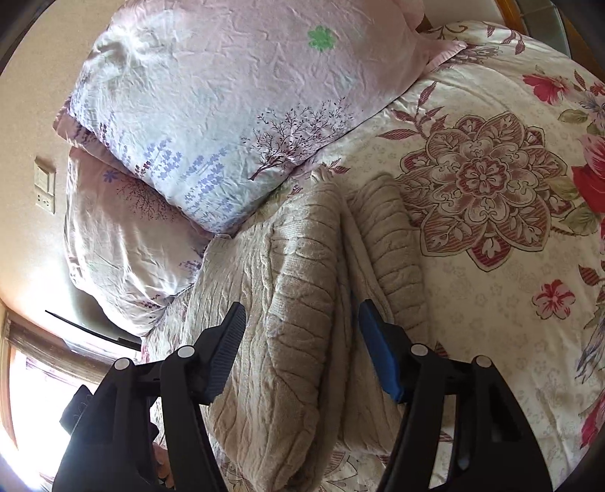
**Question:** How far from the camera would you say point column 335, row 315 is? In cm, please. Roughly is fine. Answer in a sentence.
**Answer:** The photo places point column 335, row 315 at a depth of 13 cm.

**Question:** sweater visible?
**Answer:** yep

